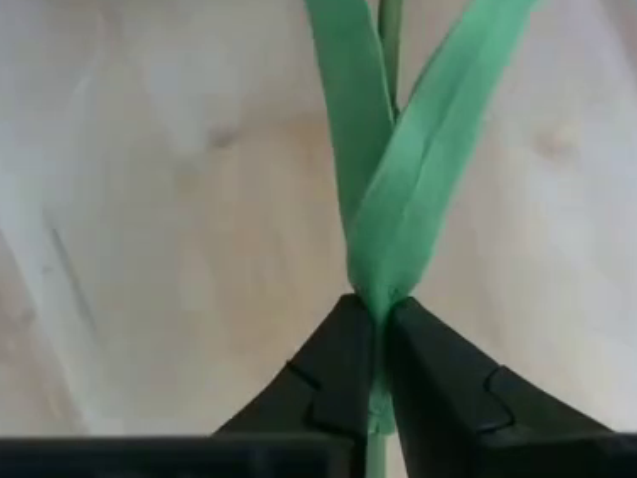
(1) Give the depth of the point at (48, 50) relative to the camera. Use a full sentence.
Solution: Relative to the camera, the point at (48, 50) sits at a depth of 5.6 inches.
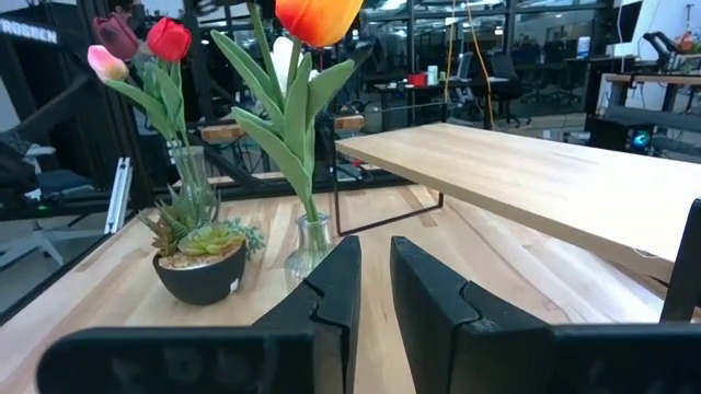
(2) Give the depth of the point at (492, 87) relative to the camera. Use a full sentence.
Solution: Relative to the camera, the point at (492, 87) sits at a depth of 167.6 inches.
